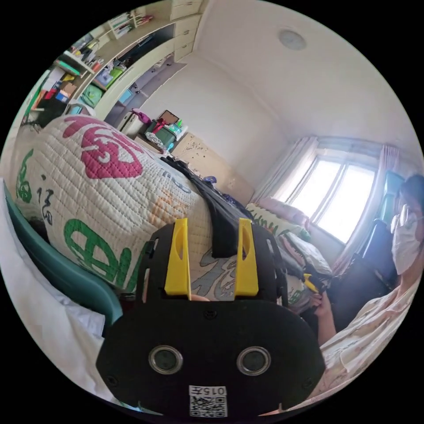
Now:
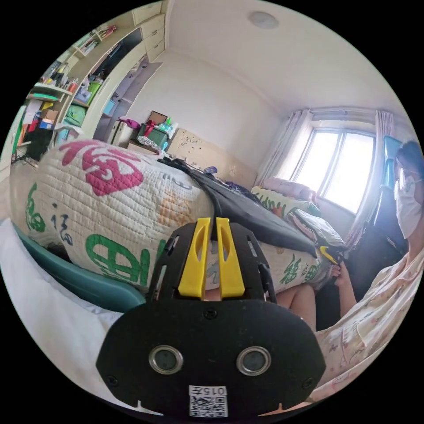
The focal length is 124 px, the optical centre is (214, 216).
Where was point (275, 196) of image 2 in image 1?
[269, 216]
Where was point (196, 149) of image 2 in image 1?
[200, 156]
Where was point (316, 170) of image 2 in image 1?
[313, 197]
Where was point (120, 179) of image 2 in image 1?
[117, 166]
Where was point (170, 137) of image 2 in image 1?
[177, 139]
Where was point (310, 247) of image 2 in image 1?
[298, 271]
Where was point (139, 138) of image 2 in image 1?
[147, 133]
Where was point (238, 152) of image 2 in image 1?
[240, 167]
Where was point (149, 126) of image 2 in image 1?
[159, 124]
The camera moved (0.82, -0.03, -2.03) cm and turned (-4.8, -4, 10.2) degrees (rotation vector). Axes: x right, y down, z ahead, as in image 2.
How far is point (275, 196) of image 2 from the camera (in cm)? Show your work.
Match in image 1: (269, 216)
Lens distortion: too large to triangulate
Depth ≈ 175.7 cm
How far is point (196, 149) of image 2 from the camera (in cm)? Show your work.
Match in image 1: (200, 156)
Lens distortion: too large to triangulate
Depth ≈ 274.5 cm
